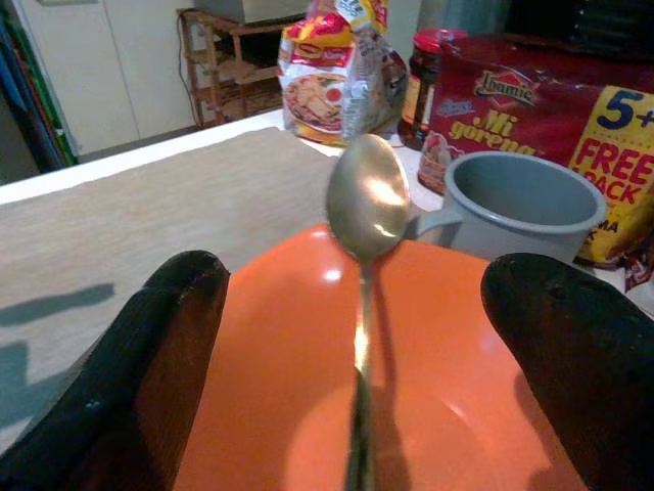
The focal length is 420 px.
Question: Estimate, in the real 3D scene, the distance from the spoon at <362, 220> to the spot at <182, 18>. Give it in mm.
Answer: roughly 1694 mm

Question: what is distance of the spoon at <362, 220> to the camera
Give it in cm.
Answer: roughly 19.7 cm

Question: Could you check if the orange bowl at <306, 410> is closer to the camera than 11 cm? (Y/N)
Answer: N

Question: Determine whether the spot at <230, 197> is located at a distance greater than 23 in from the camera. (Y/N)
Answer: N

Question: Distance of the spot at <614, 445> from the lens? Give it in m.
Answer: roughly 0.064 m

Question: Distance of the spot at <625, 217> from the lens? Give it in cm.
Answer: roughly 26.7 cm

